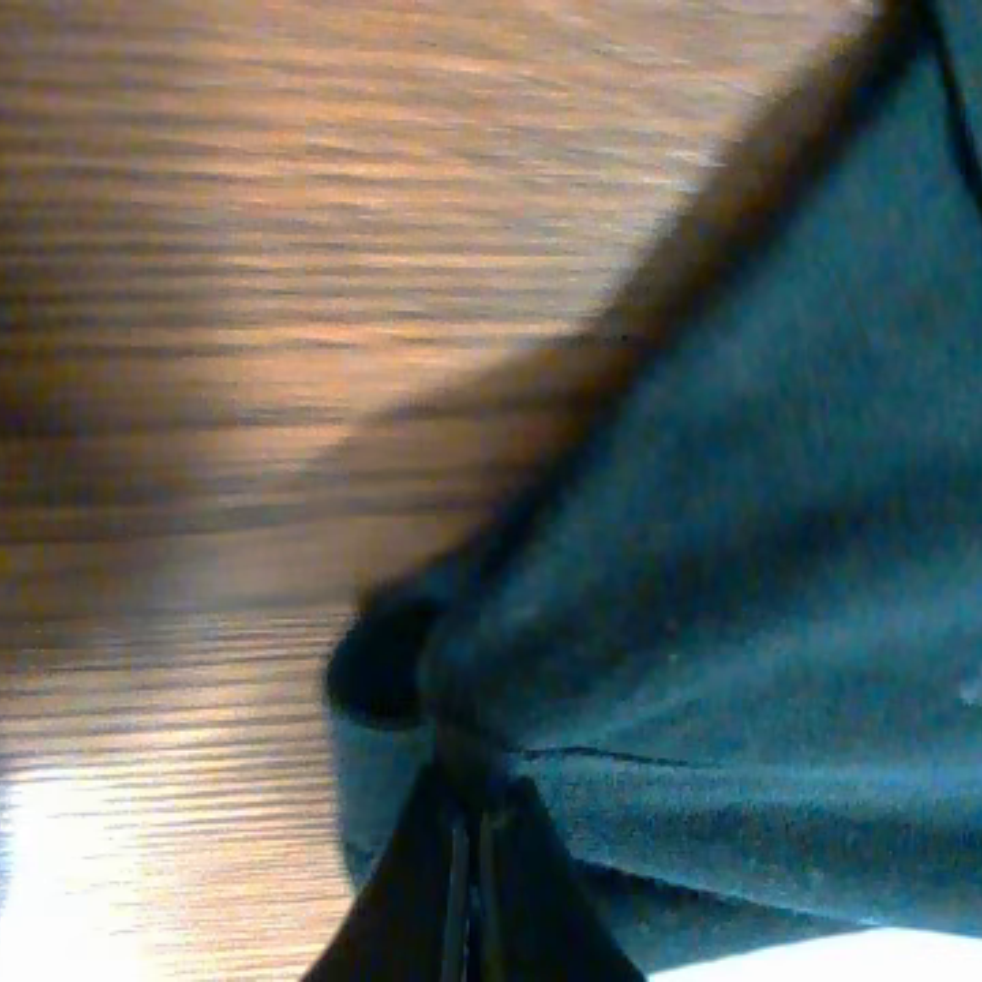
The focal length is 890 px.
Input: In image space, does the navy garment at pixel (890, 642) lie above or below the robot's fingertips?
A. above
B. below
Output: A.
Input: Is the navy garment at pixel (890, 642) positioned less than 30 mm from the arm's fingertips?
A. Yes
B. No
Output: B.
